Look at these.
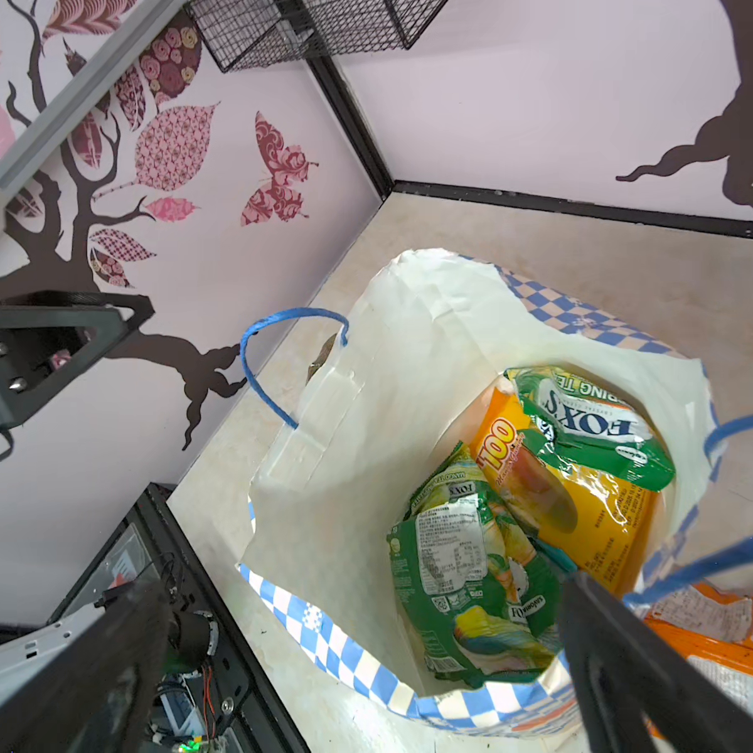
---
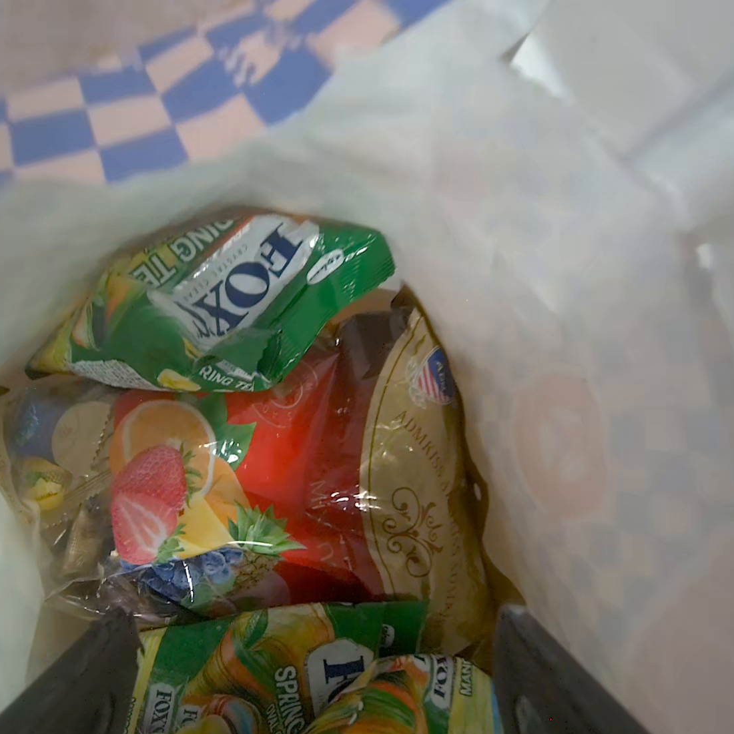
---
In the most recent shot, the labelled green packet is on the left.
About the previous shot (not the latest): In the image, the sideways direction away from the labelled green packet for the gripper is left.
